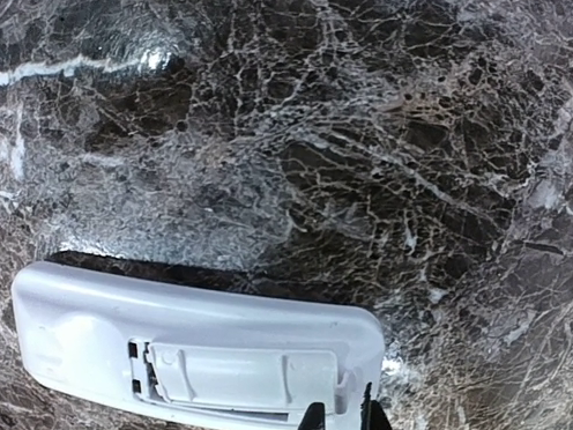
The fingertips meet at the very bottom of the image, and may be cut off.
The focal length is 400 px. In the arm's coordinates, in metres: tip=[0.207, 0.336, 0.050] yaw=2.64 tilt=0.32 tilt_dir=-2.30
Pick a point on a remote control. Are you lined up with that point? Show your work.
Remote control: pixel (198, 343)
Spot straight below the gripper: (340, 386)
Offset right in the picture ≈ -0.041 m
Offset up in the picture ≈ 0.013 m
Picture right, in the arm's axes = (cos(yaw), sin(yaw)) = (cos(2.64), sin(2.64)) = (-0.877, 0.481)
Picture up, in the arm's axes = (-sin(yaw), cos(yaw)) = (-0.481, -0.877)
Move = offset right × picture right + offset up × picture up = -0.041 × (-0.877, 0.481) + 0.013 × (-0.481, -0.877) = (0.030, -0.031) m
Target = tip + move = (0.207, 0.336) + (0.030, -0.031) = (0.237, 0.305) m
Distance to move = √(0.030² + (-0.031)²) = 0.043 m
Lined up (within 0.02 m)? 0.043 ≥ 0.02, so no
